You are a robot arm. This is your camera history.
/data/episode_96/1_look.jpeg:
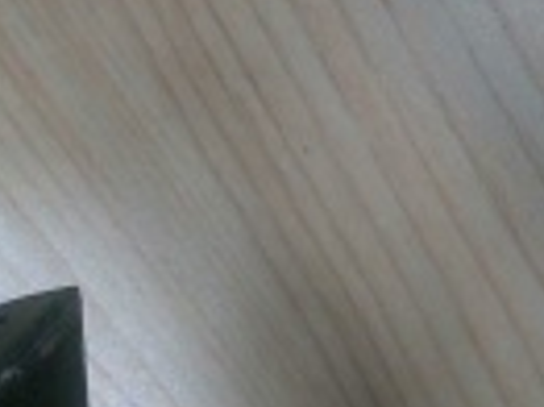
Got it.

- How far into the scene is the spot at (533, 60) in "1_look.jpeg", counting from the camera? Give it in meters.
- 0.154 m.
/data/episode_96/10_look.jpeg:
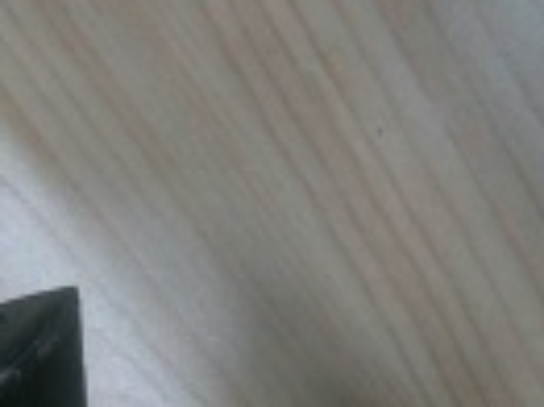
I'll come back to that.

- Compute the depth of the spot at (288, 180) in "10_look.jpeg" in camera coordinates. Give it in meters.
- 0.149 m.
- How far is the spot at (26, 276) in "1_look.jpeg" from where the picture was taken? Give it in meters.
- 0.157 m.
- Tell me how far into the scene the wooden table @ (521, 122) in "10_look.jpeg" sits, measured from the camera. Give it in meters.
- 0.146 m.
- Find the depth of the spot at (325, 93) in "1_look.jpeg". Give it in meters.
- 0.157 m.
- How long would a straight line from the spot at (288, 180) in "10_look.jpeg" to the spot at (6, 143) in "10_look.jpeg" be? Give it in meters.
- 0.048 m.
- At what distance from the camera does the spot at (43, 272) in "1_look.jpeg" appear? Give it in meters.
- 0.157 m.
